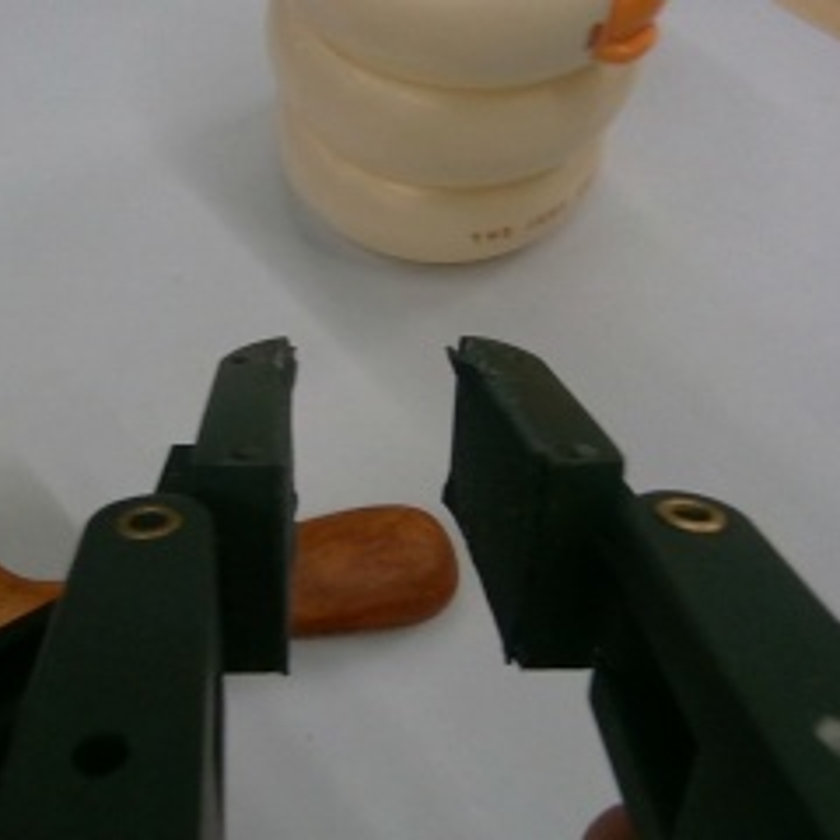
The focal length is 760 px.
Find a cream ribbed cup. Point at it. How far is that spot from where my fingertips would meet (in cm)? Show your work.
Where the fingertips would meet: at (380, 478), depth ≈ 11.2 cm
Cream ribbed cup: at (456, 120), depth ≈ 18.3 cm
Ahead = object depth - fingertip depth = 18.3 - 11.2 = 7.1 cm
Right of the fingertips ≈ 2.4 cm
Down from the fingertips ≈ -8.1 cm
Straight-line distance = sqrt(ahead^2 + right^2 + down^2) = sqrt(7.1^2 + 2.4^2 + (-8.1)^2) = 11.0 cm
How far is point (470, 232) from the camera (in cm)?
21.4
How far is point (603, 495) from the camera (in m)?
0.079
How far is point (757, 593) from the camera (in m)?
0.064
